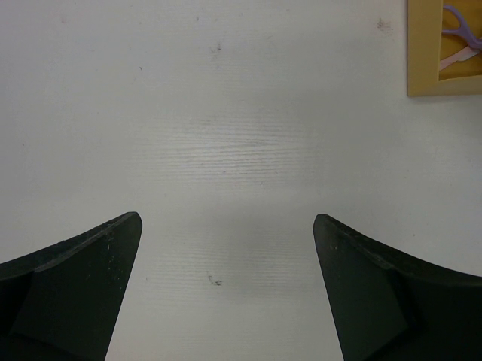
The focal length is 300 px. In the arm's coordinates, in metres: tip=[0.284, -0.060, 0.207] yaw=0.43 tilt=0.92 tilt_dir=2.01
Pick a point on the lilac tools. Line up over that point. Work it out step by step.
Lilac tools: pixel (461, 22)
Spot straight below the gripper: (234, 206)
Gap right in the picture ≈ 0.257 m
Gap up in the picture ≈ 0.211 m
Picture right, in the arm's axes = (cos(yaw), sin(yaw)) = (cos(0.43), sin(0.43)) = (0.909, 0.417)
Picture up, in the arm's axes = (-sin(yaw), cos(yaw)) = (-0.417, 0.909)
Move = gap right · picture right + gap up · picture up = 0.257 · (0.909, 0.417) + 0.211 · (-0.417, 0.909) = (0.146, 0.299) m
Target = tip + move = (0.284, -0.060) + (0.146, 0.299) = (0.430, 0.239) m
Length of the move = √(0.146² + 0.299²) = 0.333 m
Lined up before moving (within 0.02 m)? 0.333 ≥ 0.02, so no
